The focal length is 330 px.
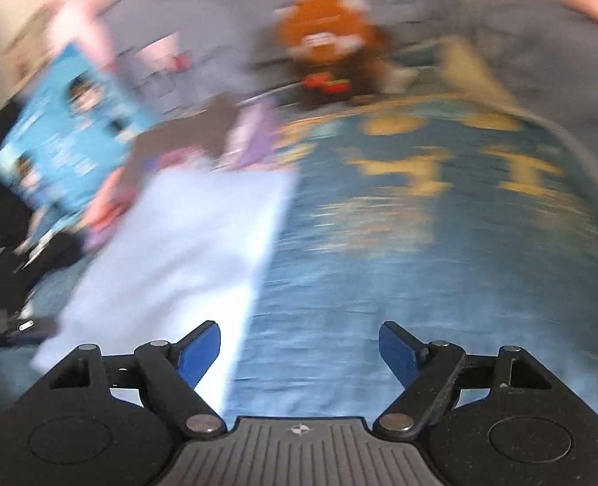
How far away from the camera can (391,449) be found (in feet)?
0.16

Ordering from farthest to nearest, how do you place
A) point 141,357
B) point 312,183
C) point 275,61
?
point 275,61 > point 312,183 > point 141,357

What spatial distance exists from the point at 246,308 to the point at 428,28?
665 millimetres

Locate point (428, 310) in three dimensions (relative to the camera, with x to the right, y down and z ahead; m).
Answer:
(0.104, 0.054, 0.245)

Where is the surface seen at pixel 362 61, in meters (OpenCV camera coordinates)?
(0.110, -0.318, 0.507)

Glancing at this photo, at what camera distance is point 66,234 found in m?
0.59

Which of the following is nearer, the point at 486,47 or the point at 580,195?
the point at 580,195

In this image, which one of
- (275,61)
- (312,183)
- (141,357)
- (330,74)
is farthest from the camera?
(275,61)

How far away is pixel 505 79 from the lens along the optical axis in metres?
0.44

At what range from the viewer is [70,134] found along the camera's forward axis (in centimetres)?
62.6

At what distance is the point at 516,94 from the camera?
42.0 centimetres

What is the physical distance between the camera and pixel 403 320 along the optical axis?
0.25 meters

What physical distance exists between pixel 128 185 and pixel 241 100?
25.3 centimetres

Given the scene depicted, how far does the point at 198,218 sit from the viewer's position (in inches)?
13.31

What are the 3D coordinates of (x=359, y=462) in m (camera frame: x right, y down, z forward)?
(0.010, 0.037, 0.046)

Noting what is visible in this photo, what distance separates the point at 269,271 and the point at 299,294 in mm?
49

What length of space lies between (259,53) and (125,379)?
2.430 feet

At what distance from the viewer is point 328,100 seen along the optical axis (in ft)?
1.85

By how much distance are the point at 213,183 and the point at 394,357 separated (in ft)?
1.06

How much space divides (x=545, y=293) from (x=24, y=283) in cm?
86.4

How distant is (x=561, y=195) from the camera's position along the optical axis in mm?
269

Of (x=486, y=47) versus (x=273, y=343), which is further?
(x=486, y=47)

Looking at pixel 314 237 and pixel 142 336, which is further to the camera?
pixel 314 237
